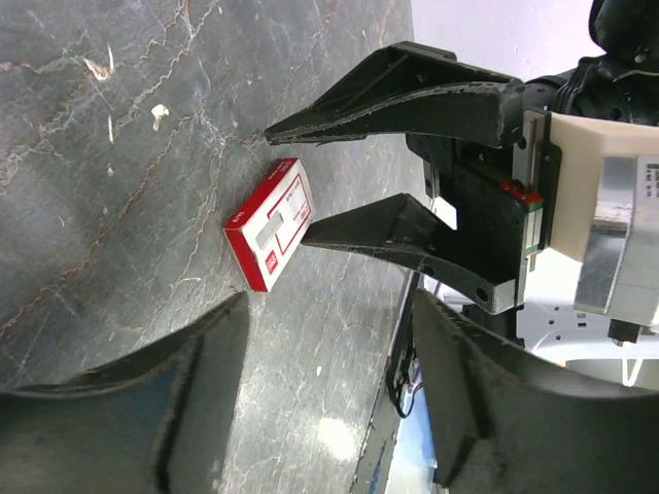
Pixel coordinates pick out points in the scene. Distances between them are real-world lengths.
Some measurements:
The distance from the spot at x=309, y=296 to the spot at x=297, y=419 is 0.08 meters.
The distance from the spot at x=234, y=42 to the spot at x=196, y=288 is 0.11 meters.
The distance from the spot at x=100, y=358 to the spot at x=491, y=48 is 0.62 meters.
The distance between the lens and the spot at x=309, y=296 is 0.27 meters.
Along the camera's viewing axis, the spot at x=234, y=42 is 0.19 meters out.
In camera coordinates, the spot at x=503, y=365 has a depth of 0.08 meters.
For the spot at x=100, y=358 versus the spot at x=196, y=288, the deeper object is the spot at x=196, y=288.
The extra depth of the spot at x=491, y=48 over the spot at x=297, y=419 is 0.32 meters.
